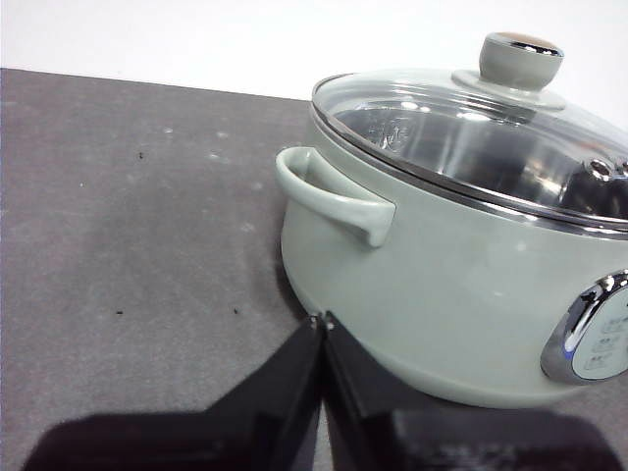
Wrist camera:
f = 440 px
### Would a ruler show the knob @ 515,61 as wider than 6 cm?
no

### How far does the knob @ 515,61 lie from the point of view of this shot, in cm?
25.6

